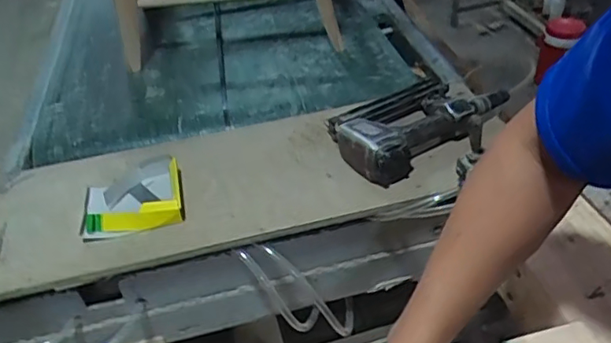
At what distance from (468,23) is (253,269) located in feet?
7.331

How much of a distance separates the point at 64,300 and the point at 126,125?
48.3 cm

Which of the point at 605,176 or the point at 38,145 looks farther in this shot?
the point at 38,145

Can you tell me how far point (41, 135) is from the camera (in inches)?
42.44

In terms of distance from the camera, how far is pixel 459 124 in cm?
80.8

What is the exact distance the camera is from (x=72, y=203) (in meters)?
0.761

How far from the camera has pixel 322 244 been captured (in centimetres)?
75.0

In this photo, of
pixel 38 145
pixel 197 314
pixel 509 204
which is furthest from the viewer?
pixel 38 145

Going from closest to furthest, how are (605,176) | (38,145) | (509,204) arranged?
(605,176) → (509,204) → (38,145)

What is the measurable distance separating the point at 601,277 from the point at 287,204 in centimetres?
38.2

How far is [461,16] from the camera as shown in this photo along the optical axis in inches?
104.42

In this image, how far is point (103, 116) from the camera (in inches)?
42.82

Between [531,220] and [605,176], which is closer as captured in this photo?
[605,176]

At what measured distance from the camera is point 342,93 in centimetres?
110.3

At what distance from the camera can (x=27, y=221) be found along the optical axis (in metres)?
0.747

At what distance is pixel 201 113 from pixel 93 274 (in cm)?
51.6

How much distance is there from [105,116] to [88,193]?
1.191ft

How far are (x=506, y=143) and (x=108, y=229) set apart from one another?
1.658 feet

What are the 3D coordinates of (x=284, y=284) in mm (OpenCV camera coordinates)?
(-30, 161, 783)

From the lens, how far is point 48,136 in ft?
3.569

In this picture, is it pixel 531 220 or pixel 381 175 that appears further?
pixel 381 175

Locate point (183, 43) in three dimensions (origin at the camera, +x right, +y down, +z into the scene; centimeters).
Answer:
(-29.1, -30.4, 130.7)

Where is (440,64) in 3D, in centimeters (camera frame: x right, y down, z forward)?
(29.9, -23.6, 122.0)
